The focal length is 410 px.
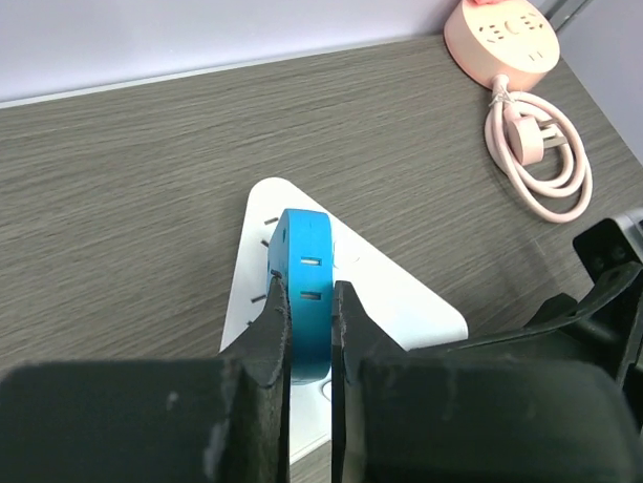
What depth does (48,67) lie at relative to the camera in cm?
23.7

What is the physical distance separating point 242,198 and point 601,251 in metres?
0.214

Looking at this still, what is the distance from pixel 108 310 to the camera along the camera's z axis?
20.5cm

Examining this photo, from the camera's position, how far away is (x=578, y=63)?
456 mm

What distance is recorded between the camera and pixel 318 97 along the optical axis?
29.5cm

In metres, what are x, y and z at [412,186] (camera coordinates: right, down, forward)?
(0.064, -0.039, 0.289)

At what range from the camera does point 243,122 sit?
26.9 cm

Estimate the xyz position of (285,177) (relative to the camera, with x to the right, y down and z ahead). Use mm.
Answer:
(-23, -40, 262)

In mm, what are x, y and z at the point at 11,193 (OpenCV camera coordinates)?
(-160, -25, 212)

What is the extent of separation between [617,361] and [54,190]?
0.919 feet

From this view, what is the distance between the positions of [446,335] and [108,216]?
20.4cm

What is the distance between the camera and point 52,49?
0.228 metres

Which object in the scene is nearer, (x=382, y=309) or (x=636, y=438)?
(x=636, y=438)

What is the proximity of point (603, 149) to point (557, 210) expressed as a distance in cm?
10.5

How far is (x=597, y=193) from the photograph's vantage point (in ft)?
1.132

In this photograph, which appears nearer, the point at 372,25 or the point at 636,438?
the point at 636,438

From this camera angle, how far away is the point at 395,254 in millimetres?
264

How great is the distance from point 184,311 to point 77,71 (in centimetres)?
16.0

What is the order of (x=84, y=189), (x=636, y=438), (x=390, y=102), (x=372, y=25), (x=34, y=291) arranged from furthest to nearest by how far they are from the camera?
1. (x=372, y=25)
2. (x=390, y=102)
3. (x=84, y=189)
4. (x=34, y=291)
5. (x=636, y=438)

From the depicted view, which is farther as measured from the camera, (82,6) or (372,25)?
(372,25)

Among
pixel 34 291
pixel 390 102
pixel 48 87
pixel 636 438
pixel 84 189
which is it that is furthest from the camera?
pixel 390 102

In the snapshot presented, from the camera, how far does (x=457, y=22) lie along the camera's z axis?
0.344m

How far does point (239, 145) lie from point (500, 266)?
0.639 ft
